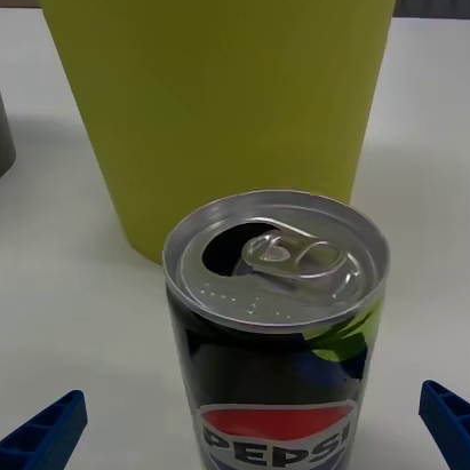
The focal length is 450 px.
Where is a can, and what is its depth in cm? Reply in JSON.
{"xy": [275, 326], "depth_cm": 8.7}
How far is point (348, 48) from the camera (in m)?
0.193
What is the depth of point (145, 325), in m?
0.228
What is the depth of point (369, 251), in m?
0.104
